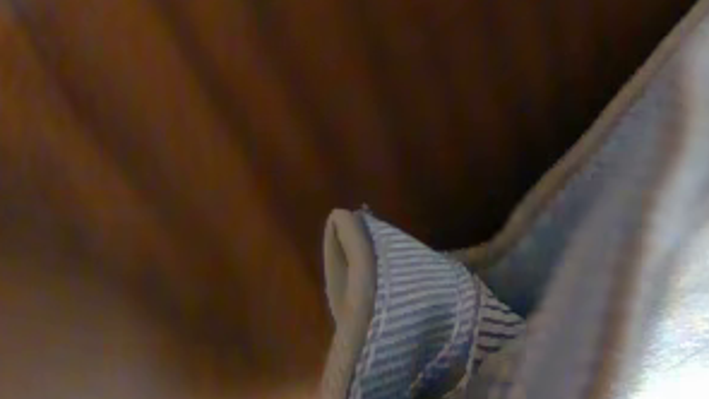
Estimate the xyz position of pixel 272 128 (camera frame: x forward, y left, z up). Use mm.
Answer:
(81, 8, 7)

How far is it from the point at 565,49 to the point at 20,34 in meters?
0.061

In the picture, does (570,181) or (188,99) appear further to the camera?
(570,181)

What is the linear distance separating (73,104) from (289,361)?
4.4 centimetres

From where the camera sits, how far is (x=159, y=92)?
73 millimetres

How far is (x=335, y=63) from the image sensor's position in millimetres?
80

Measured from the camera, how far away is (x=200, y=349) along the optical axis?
0.301ft

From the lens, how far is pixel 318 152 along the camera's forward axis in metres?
0.085

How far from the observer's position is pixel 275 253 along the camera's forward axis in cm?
8.9

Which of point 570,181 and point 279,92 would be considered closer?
point 279,92

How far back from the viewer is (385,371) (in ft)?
0.238

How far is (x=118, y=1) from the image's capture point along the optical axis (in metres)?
0.067

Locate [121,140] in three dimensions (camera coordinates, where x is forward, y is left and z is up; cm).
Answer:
(7.4, 2.1, 0.6)

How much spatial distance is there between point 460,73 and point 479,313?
27 millimetres

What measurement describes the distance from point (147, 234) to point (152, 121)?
13 millimetres

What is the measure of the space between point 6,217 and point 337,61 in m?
0.034

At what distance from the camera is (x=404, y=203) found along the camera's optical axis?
9.5 centimetres

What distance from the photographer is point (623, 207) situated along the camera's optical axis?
99mm

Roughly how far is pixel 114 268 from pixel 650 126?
6.8 cm

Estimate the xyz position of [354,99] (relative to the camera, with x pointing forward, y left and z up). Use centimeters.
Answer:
(8.4, 0.0, 1.1)
